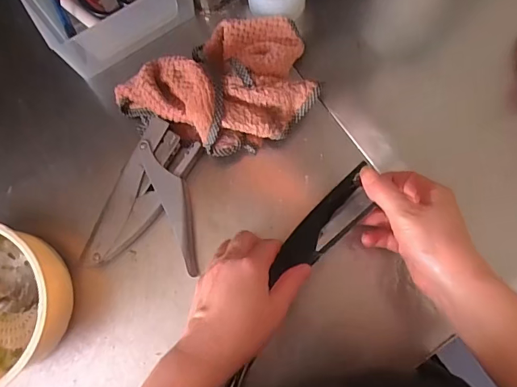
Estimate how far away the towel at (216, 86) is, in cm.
40.2
